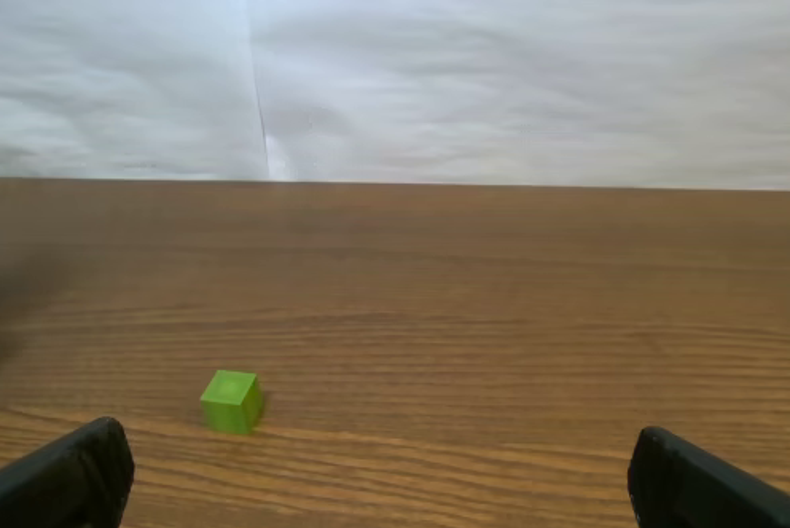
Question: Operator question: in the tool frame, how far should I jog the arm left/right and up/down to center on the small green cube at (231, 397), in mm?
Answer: left by 91 millimeters; down by 131 millimeters

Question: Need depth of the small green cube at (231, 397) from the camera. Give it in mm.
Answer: 314 millimeters

